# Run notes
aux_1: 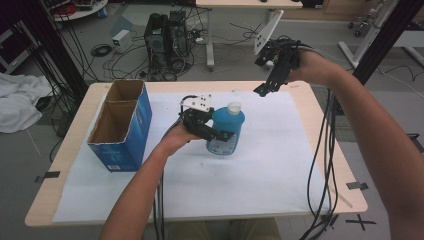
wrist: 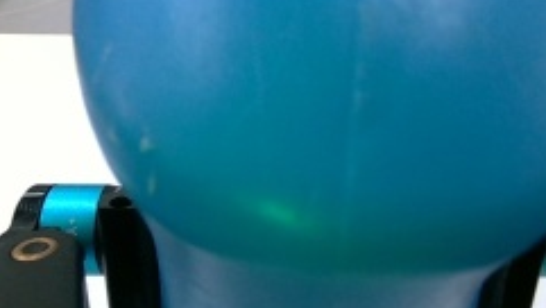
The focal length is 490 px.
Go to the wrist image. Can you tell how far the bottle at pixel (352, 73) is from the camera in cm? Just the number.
4.5
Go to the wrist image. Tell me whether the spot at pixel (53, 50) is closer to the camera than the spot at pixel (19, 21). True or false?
true
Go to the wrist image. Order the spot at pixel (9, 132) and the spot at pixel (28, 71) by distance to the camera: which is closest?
spot at pixel (9, 132)
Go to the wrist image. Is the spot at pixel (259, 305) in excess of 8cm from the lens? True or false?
false
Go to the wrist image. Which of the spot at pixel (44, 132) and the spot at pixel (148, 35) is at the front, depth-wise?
spot at pixel (148, 35)
